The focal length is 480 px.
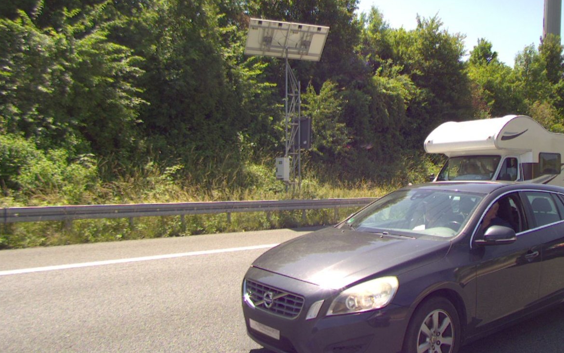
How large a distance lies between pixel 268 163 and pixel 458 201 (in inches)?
583

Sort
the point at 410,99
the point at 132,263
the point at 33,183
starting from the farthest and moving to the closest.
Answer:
the point at 410,99, the point at 33,183, the point at 132,263

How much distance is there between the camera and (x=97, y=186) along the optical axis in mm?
12629

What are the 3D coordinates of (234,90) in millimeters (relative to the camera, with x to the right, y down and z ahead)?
(-1972, -3545, 20944)

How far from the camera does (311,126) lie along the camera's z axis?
20.5m

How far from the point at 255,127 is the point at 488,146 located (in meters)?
11.1

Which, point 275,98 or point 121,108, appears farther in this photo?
point 275,98

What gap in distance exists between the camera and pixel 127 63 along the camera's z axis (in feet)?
57.4

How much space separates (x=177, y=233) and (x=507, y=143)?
852 cm

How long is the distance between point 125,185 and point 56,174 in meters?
1.89

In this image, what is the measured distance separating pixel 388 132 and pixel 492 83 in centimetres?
1813

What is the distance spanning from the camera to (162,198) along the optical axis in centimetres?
1504

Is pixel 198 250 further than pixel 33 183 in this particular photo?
No

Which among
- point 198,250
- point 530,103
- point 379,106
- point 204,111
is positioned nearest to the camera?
point 198,250

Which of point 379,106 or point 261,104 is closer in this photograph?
point 261,104

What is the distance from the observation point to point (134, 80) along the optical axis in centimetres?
1778

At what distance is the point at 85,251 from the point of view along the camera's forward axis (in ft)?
32.1

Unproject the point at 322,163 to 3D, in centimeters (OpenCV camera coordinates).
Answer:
(180, -58, 2111)

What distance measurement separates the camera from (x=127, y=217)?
1253cm

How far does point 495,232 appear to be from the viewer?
3.76 m

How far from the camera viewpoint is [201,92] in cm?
1956

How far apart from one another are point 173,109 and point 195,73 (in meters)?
1.77

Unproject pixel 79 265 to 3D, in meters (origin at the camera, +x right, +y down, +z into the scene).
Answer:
(-3.27, 1.40, 8.30)
